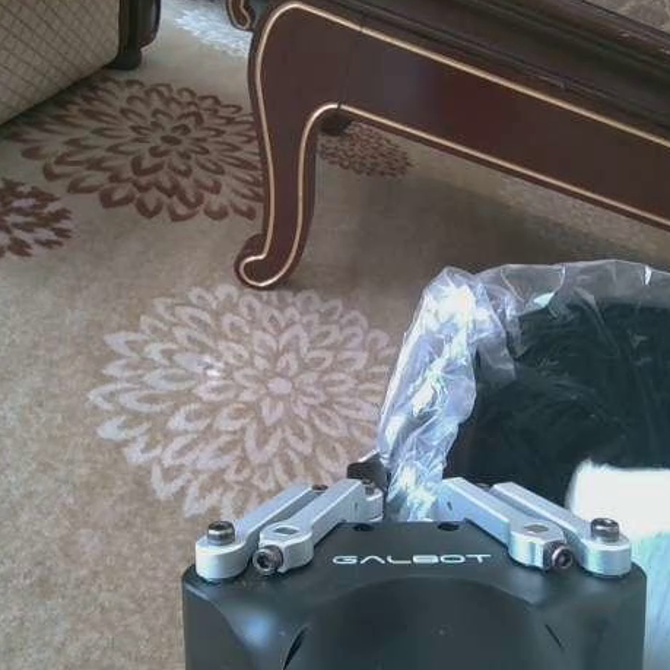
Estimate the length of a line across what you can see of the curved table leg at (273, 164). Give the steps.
True span ≈ 38.6 cm
Endpoints: (246, 284), (309, 13)
Span in pixels = √((309 - 246)² + (284 - 13)²) = 278 px
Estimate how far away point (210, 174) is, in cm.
109.8
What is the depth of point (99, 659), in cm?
47.4
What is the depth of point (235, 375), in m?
0.747
